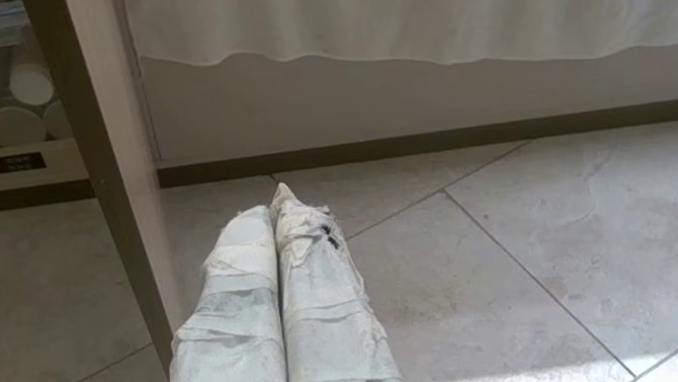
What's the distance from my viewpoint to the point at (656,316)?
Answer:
86.7 cm
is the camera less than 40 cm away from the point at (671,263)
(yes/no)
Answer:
no
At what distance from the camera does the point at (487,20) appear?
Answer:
83.2 cm
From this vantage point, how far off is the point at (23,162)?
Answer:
84.7 cm
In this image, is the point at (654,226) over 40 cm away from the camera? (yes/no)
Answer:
yes
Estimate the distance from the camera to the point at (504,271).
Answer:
90.1 cm
